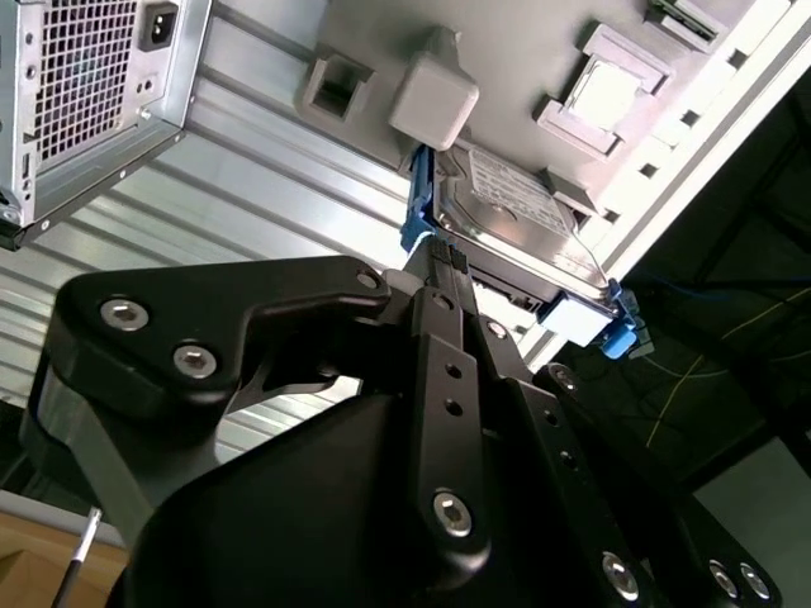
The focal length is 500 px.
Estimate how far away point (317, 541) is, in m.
0.061
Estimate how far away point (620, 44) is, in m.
0.291
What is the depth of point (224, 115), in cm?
34.5
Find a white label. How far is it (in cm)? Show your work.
Position in the image: (499, 184)
Edges: (472, 170), (562, 215)
Size in the image = √((562 − 472)² + (215 − 170)²) = 101 px
Real size ≈ 6.0 cm
Distance from the camera = focal length × real size / size in the image = 500 × 6.0 / 101 = 29.7 cm
